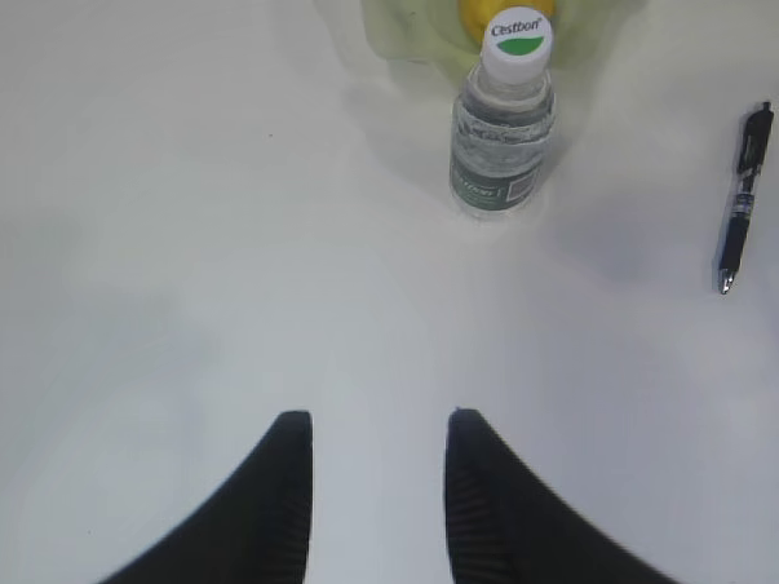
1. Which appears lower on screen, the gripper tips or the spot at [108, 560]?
the spot at [108, 560]
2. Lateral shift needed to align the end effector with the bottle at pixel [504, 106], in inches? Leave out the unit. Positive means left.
-2.7
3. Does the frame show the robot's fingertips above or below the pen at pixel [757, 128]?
below
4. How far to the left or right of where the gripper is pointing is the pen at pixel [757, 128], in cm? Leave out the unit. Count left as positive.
-26.7
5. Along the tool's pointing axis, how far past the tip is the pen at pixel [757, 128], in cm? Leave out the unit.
35.5
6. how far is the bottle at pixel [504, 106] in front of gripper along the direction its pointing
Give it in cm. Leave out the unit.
24.0
